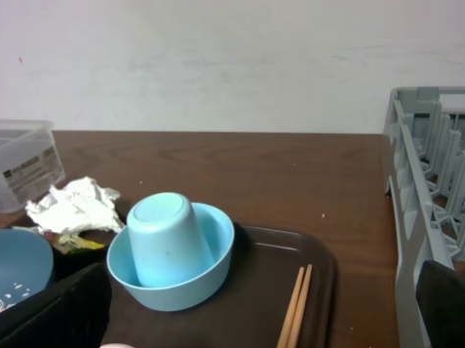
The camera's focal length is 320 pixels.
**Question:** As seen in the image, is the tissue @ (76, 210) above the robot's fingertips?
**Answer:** Yes

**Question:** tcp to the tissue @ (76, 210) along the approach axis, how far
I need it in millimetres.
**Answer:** Roughly 263 mm

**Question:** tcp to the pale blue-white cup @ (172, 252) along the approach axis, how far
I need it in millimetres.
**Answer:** Roughly 143 mm

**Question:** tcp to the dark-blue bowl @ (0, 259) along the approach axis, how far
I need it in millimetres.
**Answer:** Roughly 201 mm

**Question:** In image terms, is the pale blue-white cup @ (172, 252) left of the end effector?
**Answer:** Yes

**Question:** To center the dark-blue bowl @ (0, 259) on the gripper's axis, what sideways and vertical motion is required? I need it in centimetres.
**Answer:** Left 28.4 cm and down 15.8 cm

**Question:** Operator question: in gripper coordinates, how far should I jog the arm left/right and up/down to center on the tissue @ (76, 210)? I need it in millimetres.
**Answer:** Left 225 mm and down 132 mm

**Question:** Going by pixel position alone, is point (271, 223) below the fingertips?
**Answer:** No

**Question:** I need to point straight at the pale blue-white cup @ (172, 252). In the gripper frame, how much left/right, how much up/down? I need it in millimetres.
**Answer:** Left 72 mm and down 100 mm

